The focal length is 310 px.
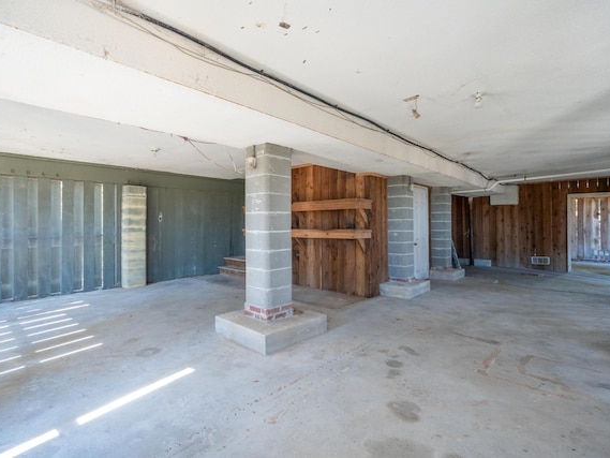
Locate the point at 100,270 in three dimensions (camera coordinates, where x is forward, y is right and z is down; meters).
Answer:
(5.92, -4.02, 0.82)

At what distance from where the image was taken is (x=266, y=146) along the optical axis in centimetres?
348

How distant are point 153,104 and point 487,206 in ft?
34.0

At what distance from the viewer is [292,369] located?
9.17ft

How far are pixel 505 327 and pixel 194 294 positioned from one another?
192 inches

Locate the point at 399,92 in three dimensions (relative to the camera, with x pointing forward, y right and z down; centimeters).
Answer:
(286, 86, -124)

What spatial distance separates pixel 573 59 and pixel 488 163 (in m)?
4.30

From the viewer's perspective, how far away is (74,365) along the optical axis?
283 cm

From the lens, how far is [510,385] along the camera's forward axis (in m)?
2.58

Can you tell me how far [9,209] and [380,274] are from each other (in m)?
6.47

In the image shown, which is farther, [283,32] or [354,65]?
[354,65]

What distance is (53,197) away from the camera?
5.38 metres

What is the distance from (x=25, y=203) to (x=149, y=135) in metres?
3.10

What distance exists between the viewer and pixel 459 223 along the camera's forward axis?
1032 centimetres

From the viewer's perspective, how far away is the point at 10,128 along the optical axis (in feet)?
11.7

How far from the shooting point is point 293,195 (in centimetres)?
653

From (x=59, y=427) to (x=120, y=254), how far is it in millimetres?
4814

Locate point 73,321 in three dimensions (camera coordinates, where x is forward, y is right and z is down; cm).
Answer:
(408, -314, 125)

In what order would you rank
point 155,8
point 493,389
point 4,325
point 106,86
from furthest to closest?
point 4,325, point 493,389, point 106,86, point 155,8

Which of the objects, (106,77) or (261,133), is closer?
(106,77)

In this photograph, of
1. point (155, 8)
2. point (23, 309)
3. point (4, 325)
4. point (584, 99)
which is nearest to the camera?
point (155, 8)

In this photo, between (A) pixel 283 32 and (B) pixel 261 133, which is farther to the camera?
(B) pixel 261 133

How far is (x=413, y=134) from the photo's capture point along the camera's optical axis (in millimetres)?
4214
